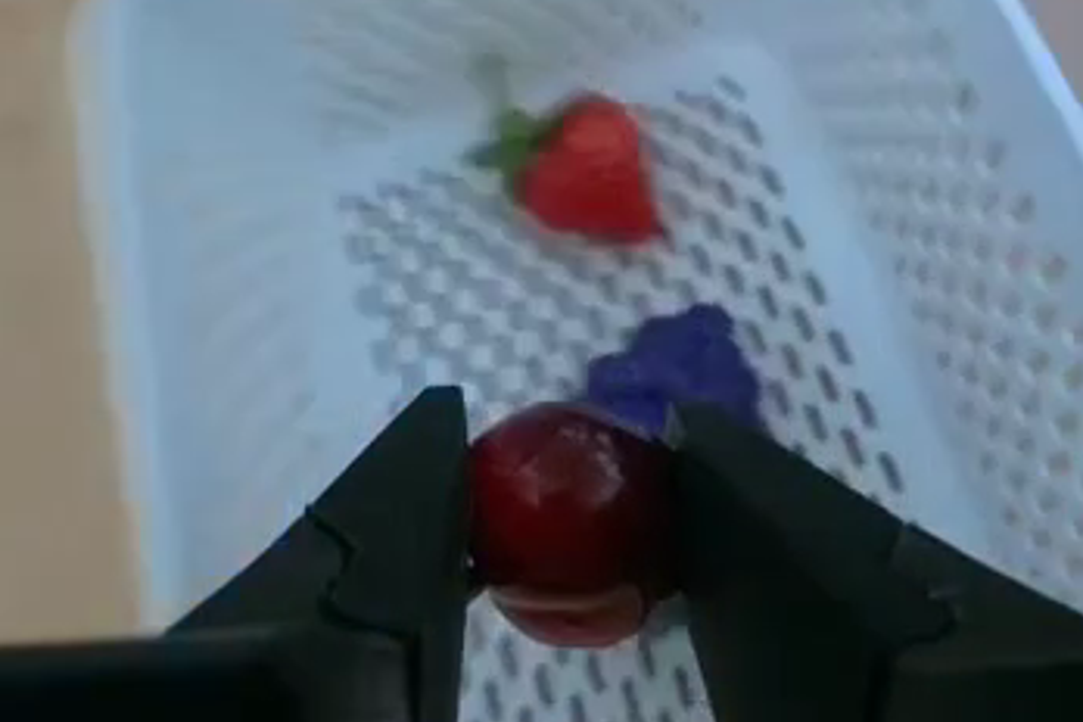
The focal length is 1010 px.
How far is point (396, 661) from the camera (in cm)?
5.7
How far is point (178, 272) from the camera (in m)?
0.164
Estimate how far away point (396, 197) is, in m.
0.244
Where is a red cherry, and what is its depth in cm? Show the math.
Position in the image: (567, 477)
Edges: (571, 406), (571, 642)
Size in the image = 642 - 406 = 236 px
Real size ≈ 2.1 cm
Depth = focal length · real size / size in the image = 1010 · 2.1 / 236 = 9.0 cm
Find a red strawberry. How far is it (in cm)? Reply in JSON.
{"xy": [567, 157], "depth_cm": 21.5}
